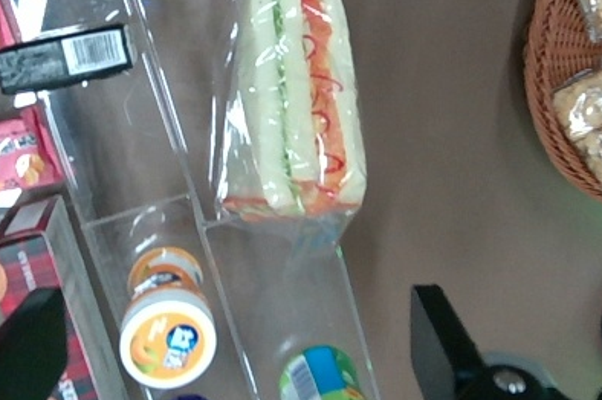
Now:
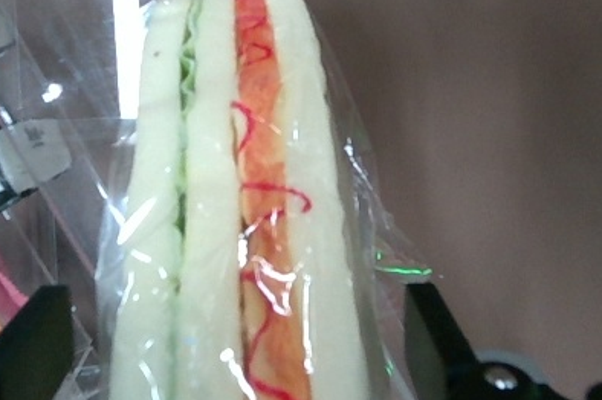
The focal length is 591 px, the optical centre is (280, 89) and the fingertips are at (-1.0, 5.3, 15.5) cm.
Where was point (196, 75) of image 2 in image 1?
[283, 18]
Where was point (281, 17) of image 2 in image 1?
out of view
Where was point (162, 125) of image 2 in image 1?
[267, 38]
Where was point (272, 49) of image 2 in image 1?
[324, 12]
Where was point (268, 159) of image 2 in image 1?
[322, 65]
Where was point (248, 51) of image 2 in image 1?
[310, 10]
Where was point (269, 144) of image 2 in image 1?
[323, 58]
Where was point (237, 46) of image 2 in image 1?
[304, 6]
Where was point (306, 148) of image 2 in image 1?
[341, 62]
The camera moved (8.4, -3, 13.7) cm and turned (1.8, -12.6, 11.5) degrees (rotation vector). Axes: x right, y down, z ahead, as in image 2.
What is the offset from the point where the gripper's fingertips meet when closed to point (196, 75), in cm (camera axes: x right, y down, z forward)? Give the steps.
Match in image 1: (283, 18)
Lens distortion: small
Without the rotation = (283, 18) rotated by (-1.8, 12.6, -11.5) degrees = (401, 23)
Parallax in x = 401 - 196 = 205 px
Pixels from centre = 401 - 280 = 121 px
Depth = (focal length * move right - pixels from centre * move ahead) / parallax = (591 * 8.4 - 121 * 13.7) / 205 = (4964.4 - 1657.7) / 205 = 3306.7 / 205 = 16.1 cm
Right of the camera = (x - centre x) * depth / focal length = (196 - 280) * 16.1 / 591 = -2.3 cm
Down from the camera = (y - centre y) * depth / focal length = (75 - 89) * 16.1 / 591 = -0.4 cm
Offset = (right, down, depth) - fingertips = (-2.3, -0.4, 16.1) - (-1.0, 5.3, 15.5) = (-1.3, -5.7, 0.6) cm
Between the fingers? no
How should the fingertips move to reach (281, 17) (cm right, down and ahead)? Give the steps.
Match in image 1: out of view, so can't triangulate
Estimated depth ~ 16.8 cm
Right of the camera = (x - centre x) * depth / focal length = (281 - 280) * 16.8 / 591 = 0.0 cm
Down from the camera = (y - centre y) * depth / focal length = (17 - 89) * 16.8 / 591 = -2.0 cm
Offset = (right, down, depth) - fingertips = (0.0, -2.0, 16.8) - (-1.0, 5.3, 15.5) = (1.0, -7.3, 1.3) cm
Between the fingers? no
